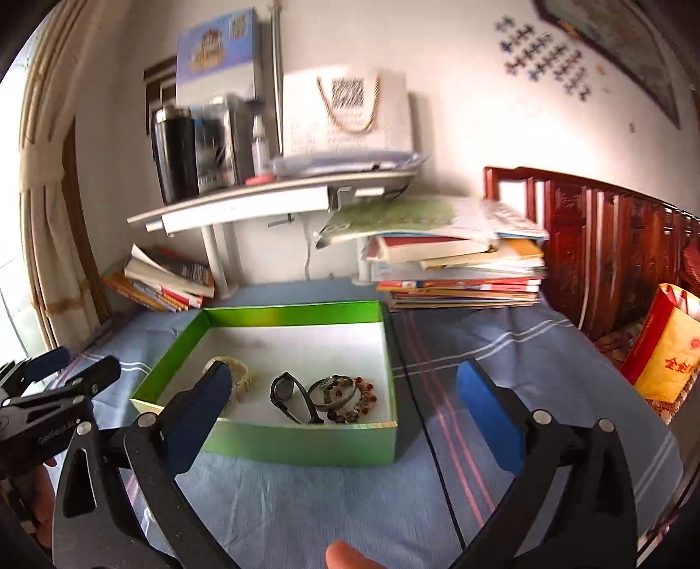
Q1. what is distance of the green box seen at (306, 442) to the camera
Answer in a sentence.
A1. The green box seen at (306, 442) appears at a camera distance of 19.7 cm.

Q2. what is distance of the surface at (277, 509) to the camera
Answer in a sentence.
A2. The surface at (277, 509) appears at a camera distance of 17.5 cm.

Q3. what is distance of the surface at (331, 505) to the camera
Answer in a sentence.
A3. The surface at (331, 505) appears at a camera distance of 18.0 cm.

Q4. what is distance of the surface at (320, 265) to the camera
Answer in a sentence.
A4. The surface at (320, 265) appears at a camera distance of 66.9 cm.

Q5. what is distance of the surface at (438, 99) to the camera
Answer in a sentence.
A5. The surface at (438, 99) appears at a camera distance of 50.5 cm.

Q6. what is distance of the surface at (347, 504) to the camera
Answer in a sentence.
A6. The surface at (347, 504) appears at a camera distance of 18.0 cm.

